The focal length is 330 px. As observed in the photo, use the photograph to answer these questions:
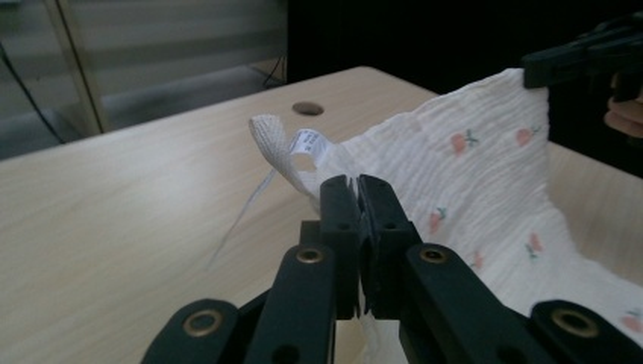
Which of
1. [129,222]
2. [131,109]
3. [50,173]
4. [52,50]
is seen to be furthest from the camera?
[131,109]

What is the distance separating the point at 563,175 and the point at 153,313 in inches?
19.61

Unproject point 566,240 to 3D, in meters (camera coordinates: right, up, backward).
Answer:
(0.221, -0.052, -0.295)

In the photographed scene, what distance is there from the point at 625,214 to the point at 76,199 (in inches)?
23.22

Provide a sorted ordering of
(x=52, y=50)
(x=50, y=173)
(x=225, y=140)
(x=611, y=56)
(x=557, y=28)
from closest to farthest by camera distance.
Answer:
1. (x=611, y=56)
2. (x=50, y=173)
3. (x=225, y=140)
4. (x=557, y=28)
5. (x=52, y=50)

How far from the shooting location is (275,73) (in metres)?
2.066

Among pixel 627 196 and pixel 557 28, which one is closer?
pixel 627 196

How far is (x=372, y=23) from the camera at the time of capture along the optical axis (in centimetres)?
113.3

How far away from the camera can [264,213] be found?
0.319 metres

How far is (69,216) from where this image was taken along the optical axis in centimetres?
28.7

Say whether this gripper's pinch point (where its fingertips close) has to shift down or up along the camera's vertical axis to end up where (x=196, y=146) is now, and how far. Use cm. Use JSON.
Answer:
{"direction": "up", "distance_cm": 5.0}

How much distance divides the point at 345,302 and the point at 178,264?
0.224 m

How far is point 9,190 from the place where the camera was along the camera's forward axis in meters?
0.302

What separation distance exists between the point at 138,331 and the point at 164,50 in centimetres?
144.5

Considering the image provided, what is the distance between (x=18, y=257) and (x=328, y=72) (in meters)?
1.239

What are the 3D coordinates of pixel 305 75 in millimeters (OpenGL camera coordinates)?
(-70, 467, -1433)

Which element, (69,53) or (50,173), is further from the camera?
(69,53)

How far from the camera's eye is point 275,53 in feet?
6.084

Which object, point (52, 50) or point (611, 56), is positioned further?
point (52, 50)

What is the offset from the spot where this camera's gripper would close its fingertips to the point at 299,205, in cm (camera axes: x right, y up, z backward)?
(-3.2, -1.6, -21.9)

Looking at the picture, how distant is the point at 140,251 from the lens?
268 mm

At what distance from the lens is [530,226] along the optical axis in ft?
0.913

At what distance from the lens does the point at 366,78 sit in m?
0.634

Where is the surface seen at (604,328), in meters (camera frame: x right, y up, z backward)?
(0.045, -0.023, -0.052)

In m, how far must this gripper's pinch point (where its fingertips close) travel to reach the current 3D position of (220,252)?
0.195

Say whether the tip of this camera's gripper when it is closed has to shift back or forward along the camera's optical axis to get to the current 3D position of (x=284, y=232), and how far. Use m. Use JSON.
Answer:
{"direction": "forward", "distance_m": 0.188}

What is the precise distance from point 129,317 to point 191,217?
0.328 ft
